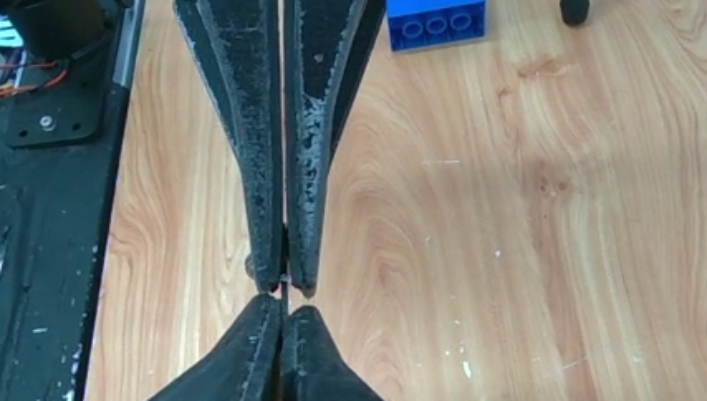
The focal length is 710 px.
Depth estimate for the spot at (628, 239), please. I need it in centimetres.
Estimated at 39.8 centimetres.

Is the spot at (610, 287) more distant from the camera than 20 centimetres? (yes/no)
Yes.

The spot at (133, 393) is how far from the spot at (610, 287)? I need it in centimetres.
About 26.5 centimetres.

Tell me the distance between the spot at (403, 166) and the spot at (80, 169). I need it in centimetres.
21.8 centimetres or so.

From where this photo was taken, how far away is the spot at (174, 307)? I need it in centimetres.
It's 40.9 centimetres away.

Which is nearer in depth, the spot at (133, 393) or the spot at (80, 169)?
Going with the spot at (133, 393).

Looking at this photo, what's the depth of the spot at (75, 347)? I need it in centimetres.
About 40.3 centimetres.

